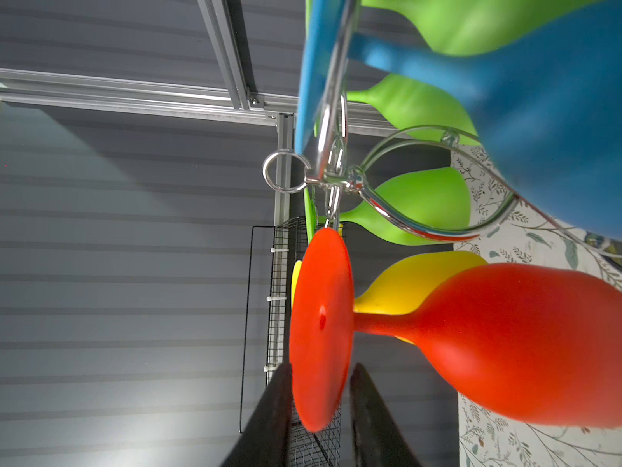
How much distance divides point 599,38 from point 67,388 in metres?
0.751

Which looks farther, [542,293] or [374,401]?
[542,293]

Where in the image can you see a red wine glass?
(526, 344)

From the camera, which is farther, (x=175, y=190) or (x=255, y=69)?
(x=175, y=190)

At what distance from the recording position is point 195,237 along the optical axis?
1.784ft

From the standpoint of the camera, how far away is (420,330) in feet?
0.400

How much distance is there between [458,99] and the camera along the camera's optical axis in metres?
0.090

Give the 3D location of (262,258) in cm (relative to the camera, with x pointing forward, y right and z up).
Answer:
(55.2, -10.0, -4.9)

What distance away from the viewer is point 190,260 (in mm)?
540

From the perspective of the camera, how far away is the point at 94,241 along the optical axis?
52.7cm

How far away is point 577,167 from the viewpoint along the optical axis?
0.258ft

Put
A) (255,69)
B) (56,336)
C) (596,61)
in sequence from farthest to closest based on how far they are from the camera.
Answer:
1. (56,336)
2. (255,69)
3. (596,61)

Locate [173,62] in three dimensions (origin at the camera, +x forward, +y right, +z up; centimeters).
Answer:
(46.8, -24.2, 28.4)

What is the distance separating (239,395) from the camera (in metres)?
0.528

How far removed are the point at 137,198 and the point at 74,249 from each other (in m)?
0.142

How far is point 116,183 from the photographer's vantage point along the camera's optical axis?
1.768 ft

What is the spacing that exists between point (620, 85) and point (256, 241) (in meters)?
0.528

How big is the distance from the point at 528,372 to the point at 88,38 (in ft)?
2.114
